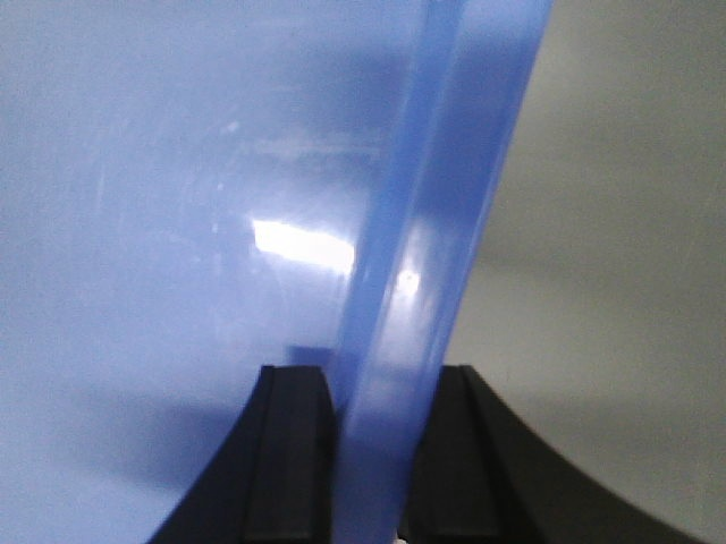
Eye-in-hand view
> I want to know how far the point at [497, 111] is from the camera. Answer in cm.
9.1
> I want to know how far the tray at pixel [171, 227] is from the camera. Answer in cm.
14.1
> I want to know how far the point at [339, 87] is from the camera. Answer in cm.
13.6
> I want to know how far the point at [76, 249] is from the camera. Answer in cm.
14.2
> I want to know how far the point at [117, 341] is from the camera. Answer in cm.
14.3
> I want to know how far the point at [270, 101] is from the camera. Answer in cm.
13.8
